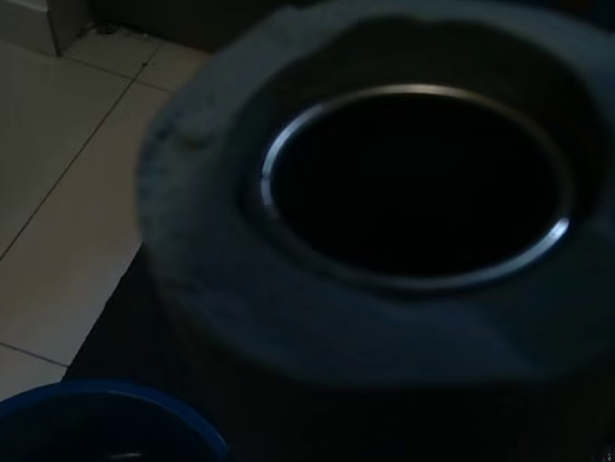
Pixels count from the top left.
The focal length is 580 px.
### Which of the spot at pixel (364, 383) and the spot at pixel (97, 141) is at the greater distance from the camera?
The spot at pixel (97, 141)

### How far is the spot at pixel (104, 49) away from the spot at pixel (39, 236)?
~44.1 cm

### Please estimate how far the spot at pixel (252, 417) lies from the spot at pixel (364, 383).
~1.1 cm

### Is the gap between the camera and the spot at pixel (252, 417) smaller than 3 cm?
No

